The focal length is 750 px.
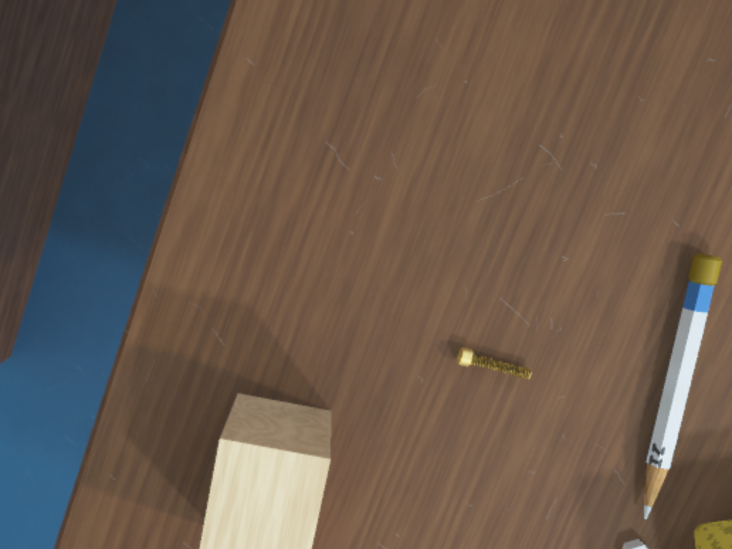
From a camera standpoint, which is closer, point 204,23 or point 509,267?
point 509,267

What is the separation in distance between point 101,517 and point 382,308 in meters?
0.13

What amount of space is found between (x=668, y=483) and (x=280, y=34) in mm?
211

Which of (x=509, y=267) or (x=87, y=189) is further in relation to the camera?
(x=87, y=189)

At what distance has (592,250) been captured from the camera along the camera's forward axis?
26.3 centimetres

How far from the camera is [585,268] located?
0.26 metres

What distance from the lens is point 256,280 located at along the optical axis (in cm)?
26.0

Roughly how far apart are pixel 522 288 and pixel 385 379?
58 mm

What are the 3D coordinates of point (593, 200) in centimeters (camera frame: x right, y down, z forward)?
(7.8, -2.5, 26.0)

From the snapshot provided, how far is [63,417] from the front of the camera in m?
0.94

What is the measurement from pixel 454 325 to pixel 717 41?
12.8 centimetres

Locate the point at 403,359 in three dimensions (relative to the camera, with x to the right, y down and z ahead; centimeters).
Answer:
(1.3, 3.0, 26.7)

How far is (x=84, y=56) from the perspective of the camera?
0.82 metres

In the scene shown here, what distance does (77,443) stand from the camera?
944 millimetres

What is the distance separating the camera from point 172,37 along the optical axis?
2.849 feet

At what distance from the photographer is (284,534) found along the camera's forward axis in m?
0.23
